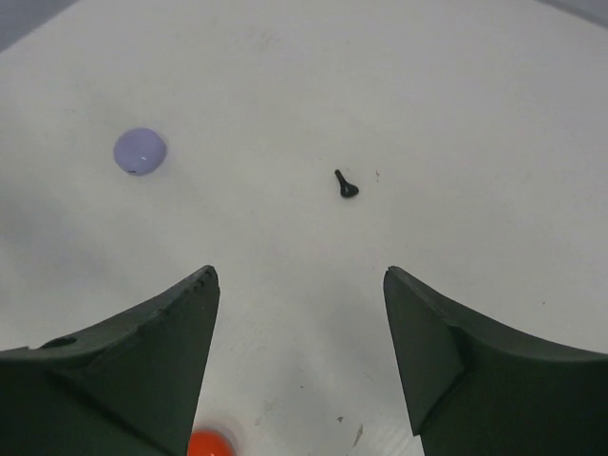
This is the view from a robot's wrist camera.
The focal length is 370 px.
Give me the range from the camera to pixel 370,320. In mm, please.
291
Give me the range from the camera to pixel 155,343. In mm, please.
86
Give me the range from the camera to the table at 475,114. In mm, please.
358
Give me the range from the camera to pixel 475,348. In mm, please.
73
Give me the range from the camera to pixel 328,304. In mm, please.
300
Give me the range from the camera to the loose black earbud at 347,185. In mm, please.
332
